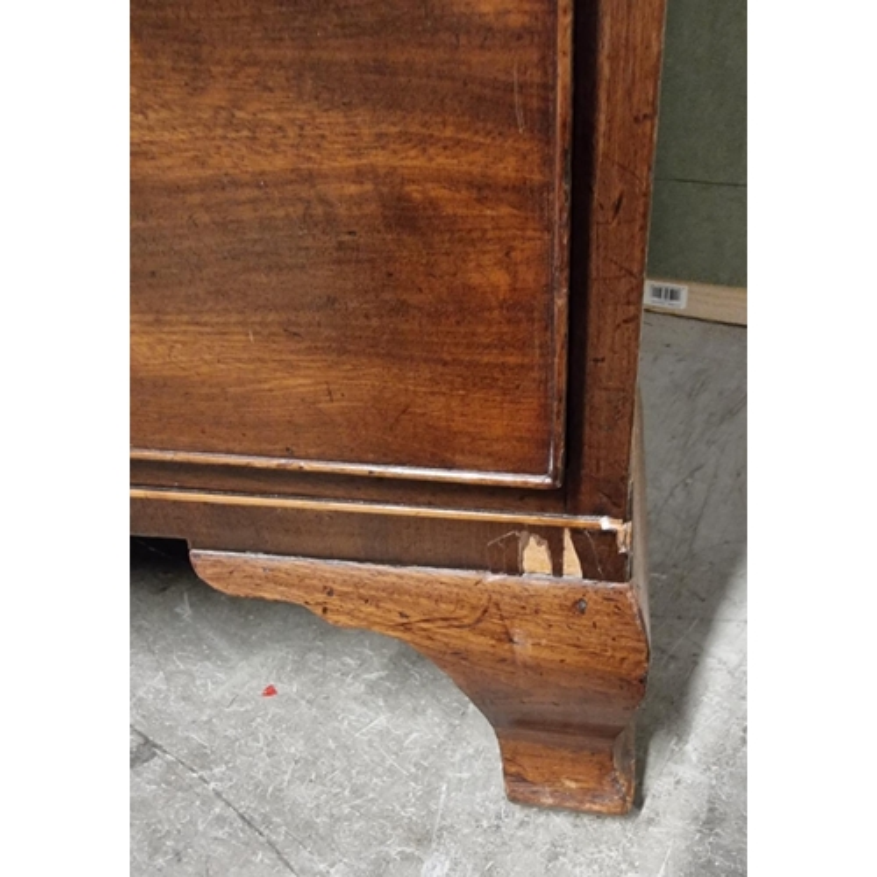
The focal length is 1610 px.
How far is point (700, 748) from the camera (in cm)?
85.5
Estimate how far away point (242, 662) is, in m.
0.932
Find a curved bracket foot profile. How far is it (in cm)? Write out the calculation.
Location: (493, 656)
Edge pixels: (192, 551), (630, 723)
Apparent size = √((630 - 192)² + (723 - 551)²) = 471 px
Actual size ≈ 22.5 cm
Depth = focal length · actual size / apparent size = 1610 · 22.5 / 471 = 76.9 cm
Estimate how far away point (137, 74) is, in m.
0.662
